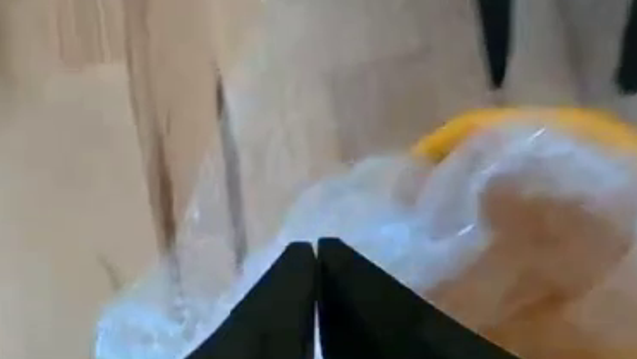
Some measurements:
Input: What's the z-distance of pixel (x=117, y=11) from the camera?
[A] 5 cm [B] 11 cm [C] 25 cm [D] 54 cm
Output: [C]
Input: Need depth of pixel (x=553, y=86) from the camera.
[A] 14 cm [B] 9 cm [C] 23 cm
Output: [C]
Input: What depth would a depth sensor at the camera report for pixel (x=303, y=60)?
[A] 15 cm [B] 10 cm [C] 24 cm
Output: [C]
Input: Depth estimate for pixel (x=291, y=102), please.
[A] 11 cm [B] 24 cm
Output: [B]
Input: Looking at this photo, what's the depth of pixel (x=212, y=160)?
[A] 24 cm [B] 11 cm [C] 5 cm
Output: [A]
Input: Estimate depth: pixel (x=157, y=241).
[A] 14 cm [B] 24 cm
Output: [B]
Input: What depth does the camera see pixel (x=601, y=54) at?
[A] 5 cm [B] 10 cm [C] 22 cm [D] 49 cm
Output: [C]
